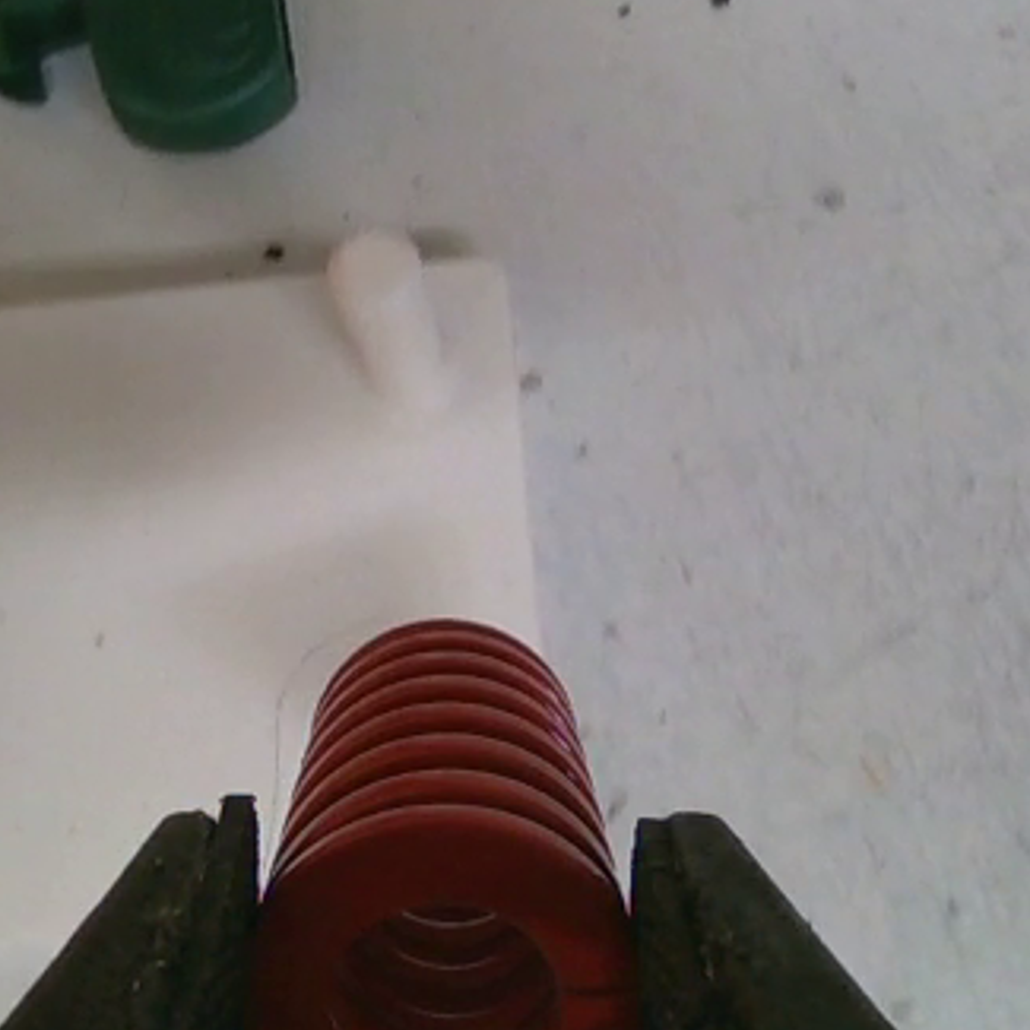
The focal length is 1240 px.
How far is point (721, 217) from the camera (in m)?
0.25
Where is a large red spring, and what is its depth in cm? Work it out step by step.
Location: (445, 1009)
Endpoints: (264, 909), (622, 909)
Size in the image = 622 - 264 = 358 px
True size ≈ 2.5 cm
Depth = focal length · true size / size in the image = 1240 · 2.5 / 358 = 8.7 cm
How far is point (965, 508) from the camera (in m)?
0.23
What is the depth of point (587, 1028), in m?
0.09
